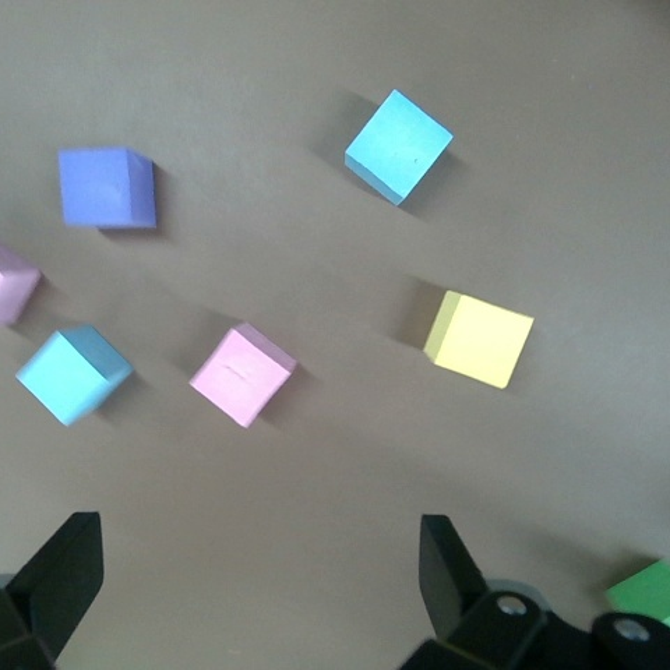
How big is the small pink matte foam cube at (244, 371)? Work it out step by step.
True size ≈ 7.1 cm
Opposite edges: (217, 405), (268, 342)
Size in pixels = √((268 - 217)² + (405 - 342)²) = 81 px
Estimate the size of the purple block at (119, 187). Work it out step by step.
True size ≈ 7.9 cm
Opposite edges: (60, 189), (153, 186)
Size in pixels = √((153 - 60)² + (189 - 186)²) = 93 px
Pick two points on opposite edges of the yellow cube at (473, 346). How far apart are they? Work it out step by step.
True size ≈ 6.0 cm
Opposite edges: (463, 375), (489, 304)
Size in pixels = √((489 - 463)² + (375 - 304)²) = 76 px
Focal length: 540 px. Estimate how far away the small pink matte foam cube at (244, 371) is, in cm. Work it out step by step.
Depth = focal length × true size / size in pixels = 540 × 7.1 / 81 = 47.3 cm
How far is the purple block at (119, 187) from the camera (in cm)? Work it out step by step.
Depth = focal length × true size / size in pixels = 540 × 7.9 / 93 = 45.9 cm
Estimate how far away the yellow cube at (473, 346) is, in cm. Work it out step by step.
Depth = focal length × true size / size in pixels = 540 × 6.0 / 76 = 42.6 cm
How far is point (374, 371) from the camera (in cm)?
51.0
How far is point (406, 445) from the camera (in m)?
0.518
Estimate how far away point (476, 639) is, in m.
0.093
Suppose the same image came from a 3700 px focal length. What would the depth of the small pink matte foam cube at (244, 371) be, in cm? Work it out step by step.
Depth = focal length × true size / size in pixels = 3700 × 7.1 / 81 = 324.3 cm
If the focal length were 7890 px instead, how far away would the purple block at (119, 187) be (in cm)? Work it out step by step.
Depth = focal length × true size / size in pixels = 7890 × 7.9 / 93 = 670.2 cm
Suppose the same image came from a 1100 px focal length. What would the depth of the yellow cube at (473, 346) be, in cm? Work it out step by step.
Depth = focal length × true size / size in pixels = 1100 × 6.0 / 76 = 86.8 cm
